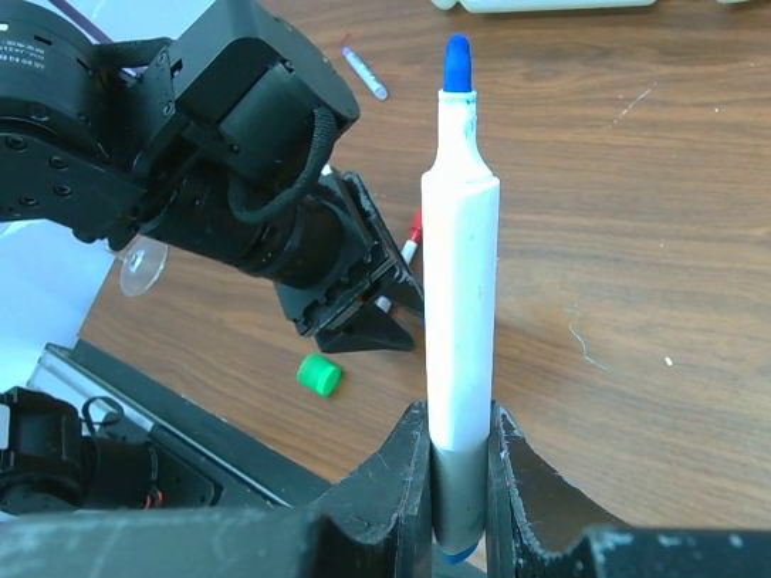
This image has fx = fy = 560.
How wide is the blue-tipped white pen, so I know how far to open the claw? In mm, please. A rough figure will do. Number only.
13

